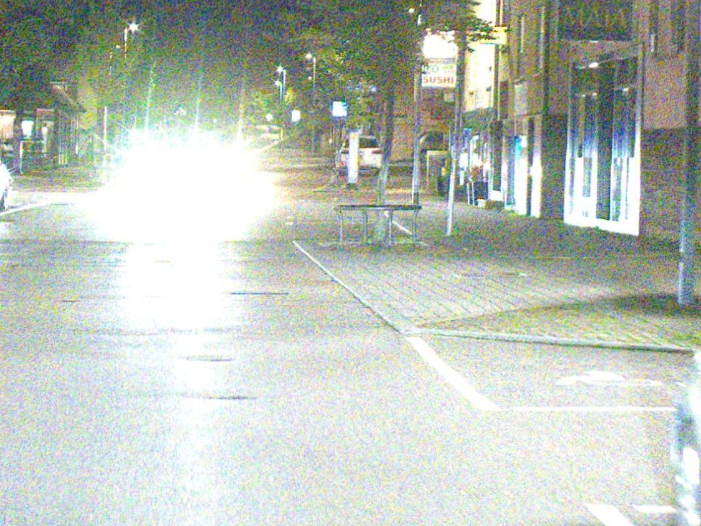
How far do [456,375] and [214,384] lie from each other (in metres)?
2.13

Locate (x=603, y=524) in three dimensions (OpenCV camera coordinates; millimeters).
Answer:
(1048, 1073, 11925)

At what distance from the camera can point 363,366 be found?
20.3m

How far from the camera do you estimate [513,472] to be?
13846mm

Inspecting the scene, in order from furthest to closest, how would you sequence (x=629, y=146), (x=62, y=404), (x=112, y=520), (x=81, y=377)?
1. (x=629, y=146)
2. (x=81, y=377)
3. (x=62, y=404)
4. (x=112, y=520)

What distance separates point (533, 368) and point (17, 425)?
5618 mm

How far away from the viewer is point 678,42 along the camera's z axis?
43.4 metres

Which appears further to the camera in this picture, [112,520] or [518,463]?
[518,463]

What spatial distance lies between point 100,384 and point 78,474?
499 cm

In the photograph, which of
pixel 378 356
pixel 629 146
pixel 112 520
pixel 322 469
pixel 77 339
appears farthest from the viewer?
pixel 629 146

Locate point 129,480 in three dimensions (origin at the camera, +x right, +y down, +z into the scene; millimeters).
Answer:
(-1025, 1002, 13248)

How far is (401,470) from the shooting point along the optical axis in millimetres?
13837

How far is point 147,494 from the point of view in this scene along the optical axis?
12665 millimetres

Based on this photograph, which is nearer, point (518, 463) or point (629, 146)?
point (518, 463)

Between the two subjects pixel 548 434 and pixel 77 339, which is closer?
pixel 548 434

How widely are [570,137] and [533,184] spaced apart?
5.89 m

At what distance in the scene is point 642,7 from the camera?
44.8 metres

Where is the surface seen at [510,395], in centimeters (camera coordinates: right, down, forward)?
(101, 83, 1812)

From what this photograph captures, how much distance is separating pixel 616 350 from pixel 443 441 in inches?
263

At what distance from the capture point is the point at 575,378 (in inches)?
772

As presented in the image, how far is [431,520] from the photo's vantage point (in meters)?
12.0

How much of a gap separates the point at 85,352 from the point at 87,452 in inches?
272

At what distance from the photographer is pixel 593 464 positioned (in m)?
14.3
